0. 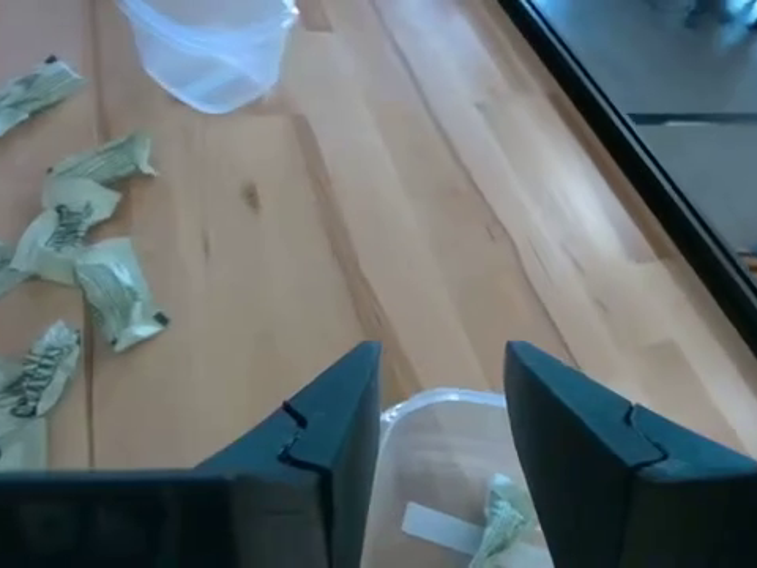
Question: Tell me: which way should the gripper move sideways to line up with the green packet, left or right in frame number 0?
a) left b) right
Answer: a

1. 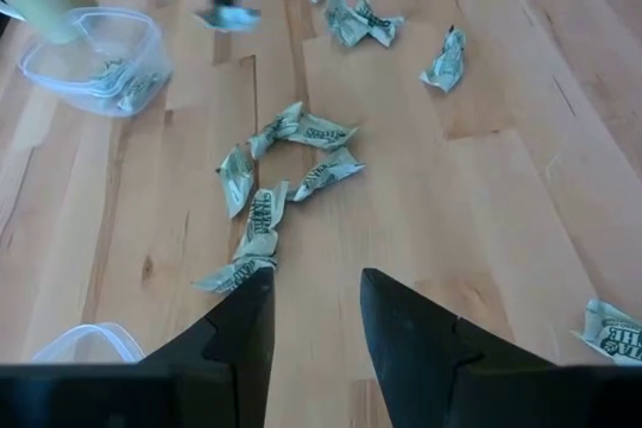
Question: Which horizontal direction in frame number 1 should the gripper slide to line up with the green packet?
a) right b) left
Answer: a

